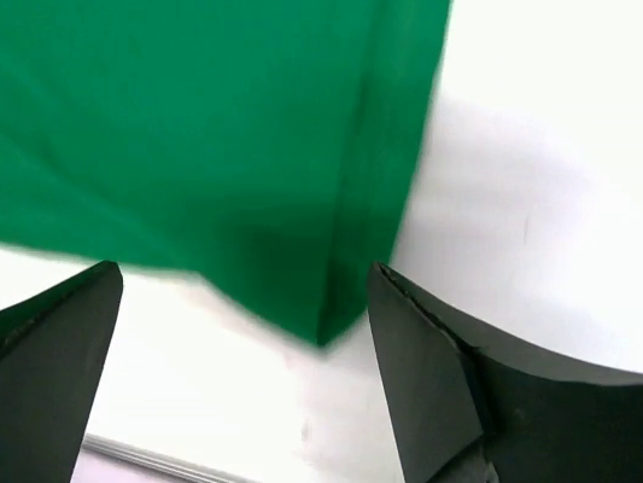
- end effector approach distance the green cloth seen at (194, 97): 4 inches.
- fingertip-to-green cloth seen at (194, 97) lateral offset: Left: 1 inch.
